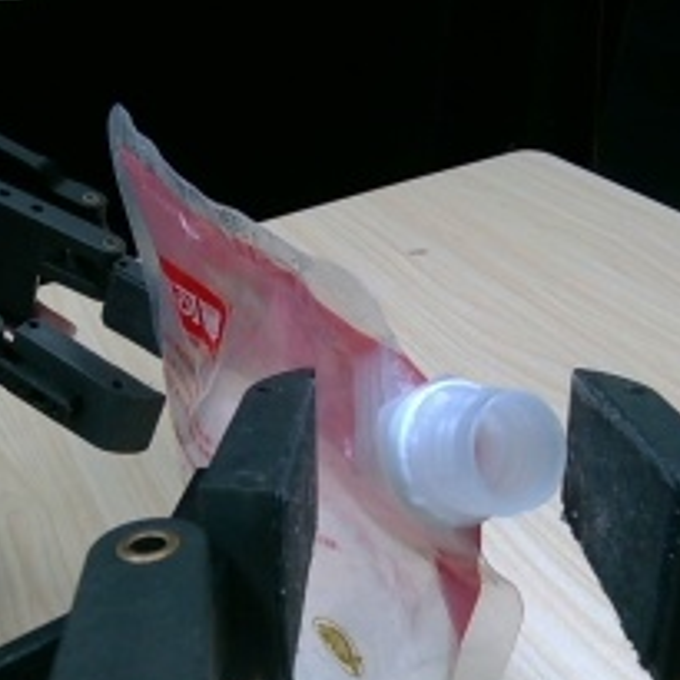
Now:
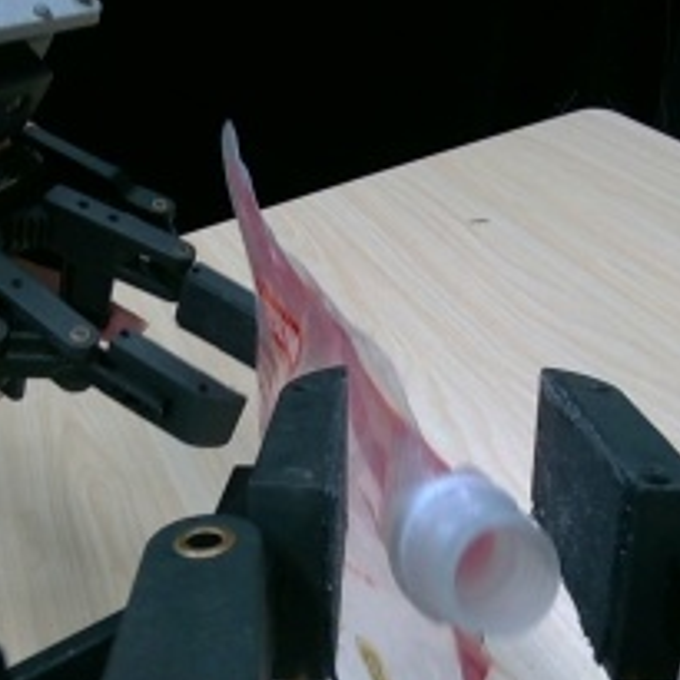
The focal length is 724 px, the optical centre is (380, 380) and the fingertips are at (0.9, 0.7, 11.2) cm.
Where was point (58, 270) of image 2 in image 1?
out of view
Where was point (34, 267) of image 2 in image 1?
out of view
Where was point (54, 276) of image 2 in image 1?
out of view
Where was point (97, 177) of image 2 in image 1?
[23, 167]
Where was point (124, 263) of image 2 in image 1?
[48, 258]
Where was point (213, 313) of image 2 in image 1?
[140, 310]
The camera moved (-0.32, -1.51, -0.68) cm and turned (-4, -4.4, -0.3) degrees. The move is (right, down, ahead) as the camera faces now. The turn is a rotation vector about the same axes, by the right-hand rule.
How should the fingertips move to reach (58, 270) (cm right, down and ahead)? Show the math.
Match in image 1: out of view, so can't triangulate
Depth ≈ 25.1 cm
Right of the camera = (x - centre x) · depth / focal length = (58 - 380) · 25.1 / 724 = -11.2 cm
Down from the camera = (y - centre y) · depth / focal length = (270 - 380) · 25.1 / 724 = -3.8 cm
From the fingertips = (right, down, depth) - fingertips = (-11.2, -3.8, 25.1) - (0.9, 0.7, 11.2) = (-12.1, -4.5, 13.9) cm
If I closed now, would that point be between the fingertips? no
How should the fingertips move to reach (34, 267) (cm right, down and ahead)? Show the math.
Match in image 1: out of view, so can't triangulate
Depth ≈ 24.5 cm
Right of the camera = (x - centre x) · depth / focal length = (34 - 380) · 24.5 / 724 = -11.7 cm
Down from the camera = (y - centre y) · depth / focal length = (267 - 380) · 24.5 / 724 = -3.8 cm
From the fingertips = (right, down, depth) - fingertips = (-11.7, -3.8, 24.5) - (0.9, 0.7, 11.2) = (-12.6, -4.5, 13.3) cm
If I closed now, would that point be between the fingertips? no
